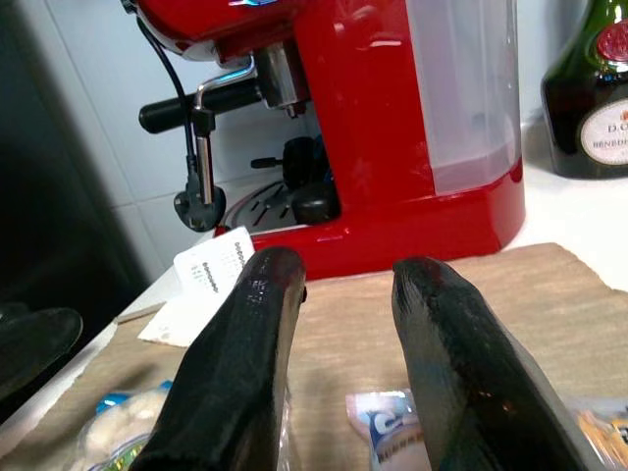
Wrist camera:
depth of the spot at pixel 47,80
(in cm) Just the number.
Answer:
56.1
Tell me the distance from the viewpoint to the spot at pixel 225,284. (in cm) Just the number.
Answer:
31.1
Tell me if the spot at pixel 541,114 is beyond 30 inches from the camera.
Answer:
No.
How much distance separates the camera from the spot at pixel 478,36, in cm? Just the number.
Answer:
23.8
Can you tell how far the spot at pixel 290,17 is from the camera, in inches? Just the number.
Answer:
9.7
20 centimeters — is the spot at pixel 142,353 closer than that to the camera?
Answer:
No.
